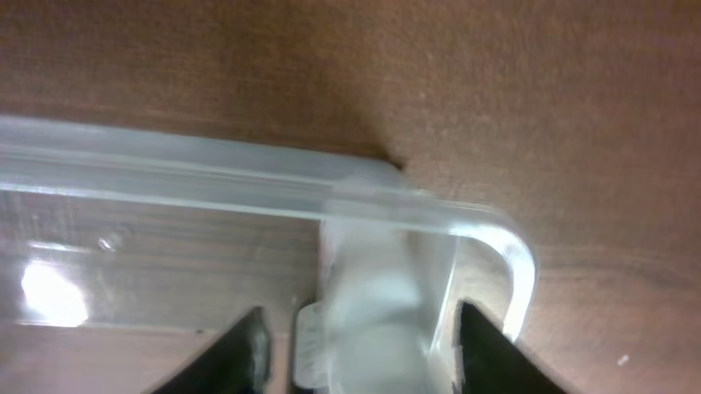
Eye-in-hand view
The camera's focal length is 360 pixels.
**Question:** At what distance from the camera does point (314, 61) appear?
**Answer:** 0.164 metres, roughly.

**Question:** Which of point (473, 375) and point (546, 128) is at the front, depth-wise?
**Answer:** Looks like point (473, 375).

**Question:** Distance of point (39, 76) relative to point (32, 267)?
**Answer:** Straight line: 0.099 metres.

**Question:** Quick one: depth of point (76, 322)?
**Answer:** The depth is 0.197 metres.

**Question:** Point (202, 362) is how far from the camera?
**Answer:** 0.063 metres or so.

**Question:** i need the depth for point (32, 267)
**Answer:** Depth: 0.184 metres.

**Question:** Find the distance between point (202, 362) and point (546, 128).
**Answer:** I get 0.188 metres.

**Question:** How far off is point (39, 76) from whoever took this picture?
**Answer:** I'd estimate 0.156 metres.

